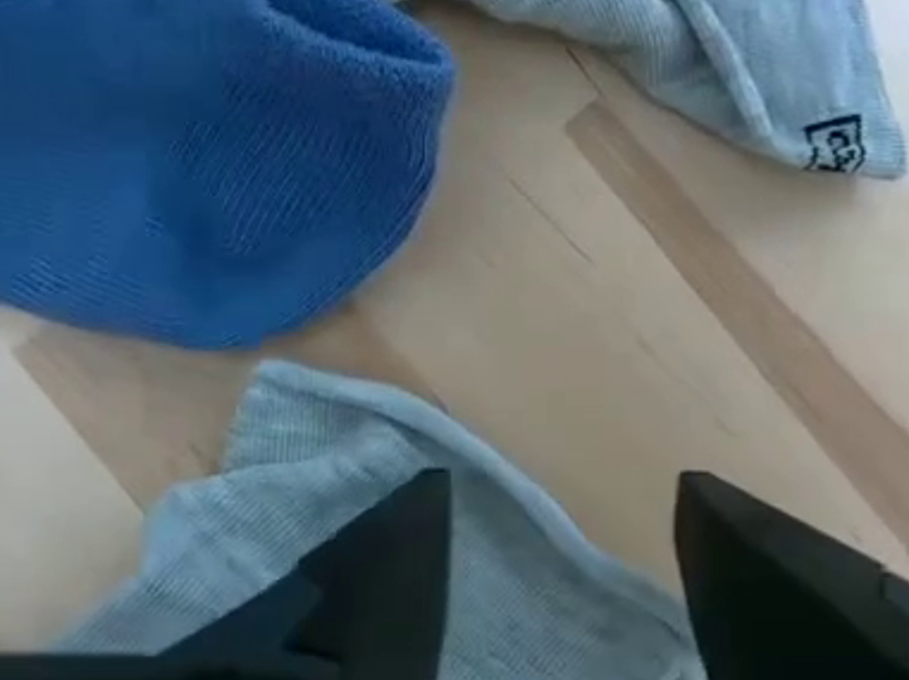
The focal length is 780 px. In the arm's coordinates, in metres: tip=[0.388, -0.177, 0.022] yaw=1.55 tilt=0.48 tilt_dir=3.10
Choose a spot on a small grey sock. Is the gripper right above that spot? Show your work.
Small grey sock: at (514, 612)
Going straight down, the gripper lands at: (563, 500)
Gap right in the image ≈ -0.008 m
Gap up in the image ≈ -0.017 m
Image right, in the arm's axes = (cos(yaw), sin(yaw)) = (cos(1.55), sin(1.55)) = (0.021, 1.000)
Image up, in the arm's axes = (-sin(yaw), cos(yaw)) = (-1.000, 0.021)
Move = gap right × image right + gap up × image up = -0.008 × (0.021, 1.000) + (-0.017) × (-1.000, 0.021) = (0.017, -0.008) m
Goal = tip + move = (0.388, -0.177) + (0.017, -0.008) = (0.405, -0.185) m
Distance to move = √(0.017² + (-0.008)²) = 0.019 m
Lined up (within 0.02 m)? 0.019 < 0.02, so yes
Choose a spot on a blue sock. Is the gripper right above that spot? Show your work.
Blue sock: at (84, 146)
Going straight down, the gripper lands at: (563, 500)
Gap right in the image ≈ -0.064 m
Gap up in the image ≈ 0.046 m
Image right, in the arm's axes = (cos(yaw), sin(yaw)) = (cos(1.55), sin(1.55)) = (0.021, 1.000)
Image up, in the arm's axes = (-sin(yaw), cos(yaw)) = (-1.000, 0.021)
Move = gap right × image right + gap up × image up = -0.064 × (0.021, 1.000) + 0.046 × (-1.000, 0.021) = (-0.047, -0.063) m
Goal = tip + move = (0.388, -0.177) + (-0.047, -0.063) = (0.341, -0.240) m
Distance to move = √((-0.047)² + (-0.063)²) = 0.079 m
Lined up (within 0.02 m)? 0.079 ≥ 0.02, so no
